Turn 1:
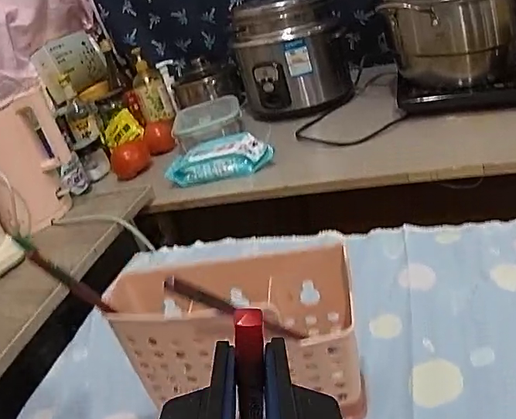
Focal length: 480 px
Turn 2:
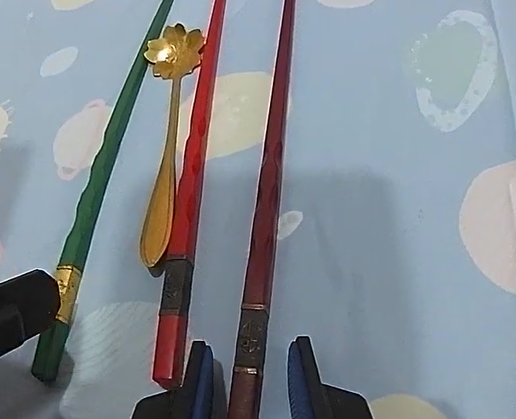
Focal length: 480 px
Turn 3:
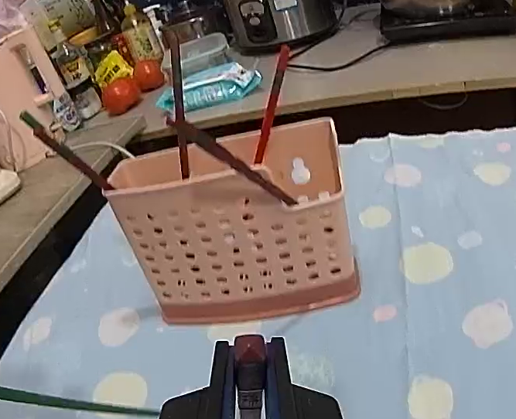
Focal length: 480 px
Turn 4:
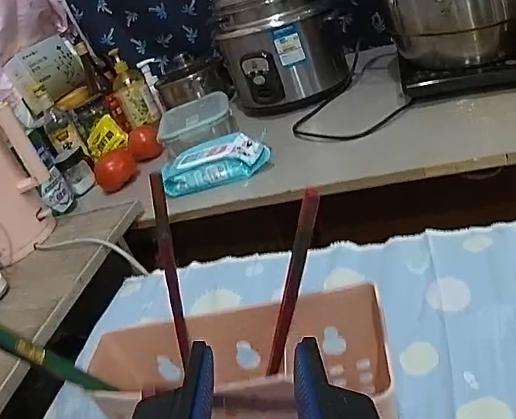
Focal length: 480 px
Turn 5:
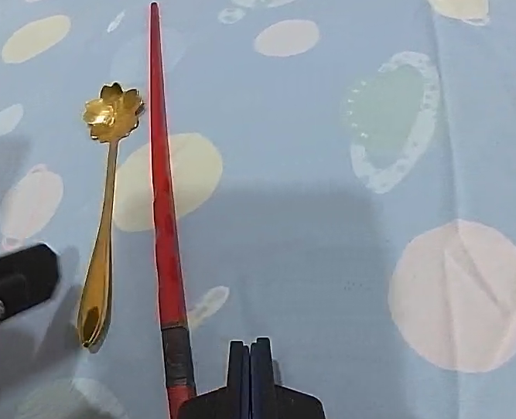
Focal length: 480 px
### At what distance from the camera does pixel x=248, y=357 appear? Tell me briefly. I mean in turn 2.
It's roughly 12.5 centimetres from the lens.

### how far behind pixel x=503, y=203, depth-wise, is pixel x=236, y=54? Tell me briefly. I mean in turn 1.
Pixel x=236, y=54 is 23.1 centimetres farther back.

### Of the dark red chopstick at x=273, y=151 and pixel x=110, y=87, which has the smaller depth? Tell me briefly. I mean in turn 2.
That would be the dark red chopstick at x=273, y=151.

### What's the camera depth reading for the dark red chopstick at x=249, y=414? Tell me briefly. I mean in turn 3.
About 11.4 centimetres from the camera.

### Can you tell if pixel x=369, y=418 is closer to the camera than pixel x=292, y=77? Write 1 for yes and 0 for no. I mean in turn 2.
1

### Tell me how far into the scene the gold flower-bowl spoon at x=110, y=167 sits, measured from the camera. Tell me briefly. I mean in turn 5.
Somewhere near 19.2 centimetres.

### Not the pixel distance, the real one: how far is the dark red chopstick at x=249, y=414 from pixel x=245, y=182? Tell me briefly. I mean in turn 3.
Around 24.0 centimetres, point to point.

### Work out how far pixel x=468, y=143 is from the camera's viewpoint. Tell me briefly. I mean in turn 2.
The depth is 15.2 centimetres.

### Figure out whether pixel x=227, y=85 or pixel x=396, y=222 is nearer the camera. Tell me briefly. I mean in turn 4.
I'd say pixel x=396, y=222.

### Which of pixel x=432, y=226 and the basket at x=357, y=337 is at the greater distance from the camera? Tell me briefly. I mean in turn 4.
Pixel x=432, y=226 is deeper.

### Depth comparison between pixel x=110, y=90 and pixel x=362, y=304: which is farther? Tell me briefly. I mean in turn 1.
The farther one is pixel x=110, y=90.

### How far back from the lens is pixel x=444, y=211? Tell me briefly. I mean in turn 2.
Roughly 14.0 centimetres.

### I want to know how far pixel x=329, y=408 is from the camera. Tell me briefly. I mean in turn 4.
I'd estimate 9.0 centimetres.

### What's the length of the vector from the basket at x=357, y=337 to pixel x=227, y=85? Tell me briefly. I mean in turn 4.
roughly 95.1 centimetres

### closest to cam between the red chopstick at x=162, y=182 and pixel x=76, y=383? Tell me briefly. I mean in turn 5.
The closer one is pixel x=76, y=383.

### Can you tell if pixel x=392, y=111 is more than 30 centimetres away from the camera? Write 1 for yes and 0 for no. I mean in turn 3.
1

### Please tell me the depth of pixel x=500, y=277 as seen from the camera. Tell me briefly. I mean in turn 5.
I'd say 13.1 centimetres.

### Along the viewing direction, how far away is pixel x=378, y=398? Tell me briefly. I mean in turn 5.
Roughly 12.0 centimetres from the viewpoint.

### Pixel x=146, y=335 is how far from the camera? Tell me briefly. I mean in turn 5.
Roughly 14.4 centimetres.

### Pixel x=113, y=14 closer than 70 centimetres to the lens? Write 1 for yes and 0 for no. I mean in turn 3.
0

